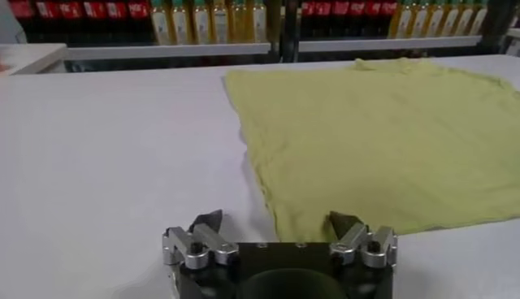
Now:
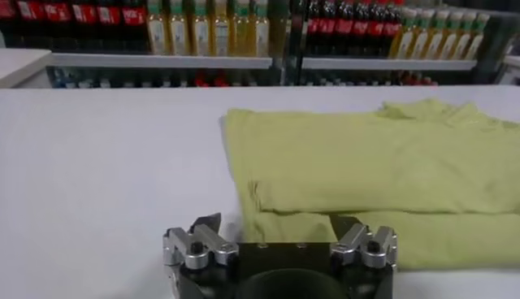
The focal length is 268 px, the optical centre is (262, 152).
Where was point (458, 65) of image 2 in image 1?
[462, 41]
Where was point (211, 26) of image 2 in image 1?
[211, 15]
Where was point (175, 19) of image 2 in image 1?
[176, 10]
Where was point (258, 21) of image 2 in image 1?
[255, 8]
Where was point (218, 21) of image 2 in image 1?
[216, 10]
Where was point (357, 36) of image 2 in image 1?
[354, 17]
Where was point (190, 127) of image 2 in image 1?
[180, 99]
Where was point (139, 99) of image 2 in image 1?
[138, 79]
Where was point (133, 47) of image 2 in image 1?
[139, 39]
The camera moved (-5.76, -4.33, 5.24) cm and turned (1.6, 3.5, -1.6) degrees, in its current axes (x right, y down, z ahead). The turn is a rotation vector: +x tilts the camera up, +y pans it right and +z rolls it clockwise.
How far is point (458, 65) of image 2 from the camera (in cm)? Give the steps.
In image 1: (462, 41)
Lens distortion: small
Corrected for the turn = (462, 41) rotated by (-1.6, -3.5, 1.6) degrees = (438, 59)
Disparity in x = 438 - 458 = -20 px
Pixels from centre = 438 - 262 = 176 px
Depth = (focal length * move right - pixels from centre * move ahead) / disparity = (268 * (-5.76) - 176 * 5.24) / (-20) = (-1543.68 - 922.24) / (-20) = -2465.92 / (-20) = 123.3 cm
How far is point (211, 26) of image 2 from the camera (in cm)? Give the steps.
In image 1: (211, 15)
Lens distortion: small
Corrected for the turn = (211, 15) rotated by (-1.6, -3.5, 1.6) degrees = (198, 21)
Disparity in x = 198 - 211 = -13 px
Pixels from centre = 198 - 262 = -64 px
Depth = (focal length * move right - pixels from centre * move ahead) / disparity = (268 * (-5.76) - (-64) * 5.24) / (-13) = (-1543.68 - (-335.36)) / (-13) = -1208.32 / (-13) = 92.9 cm
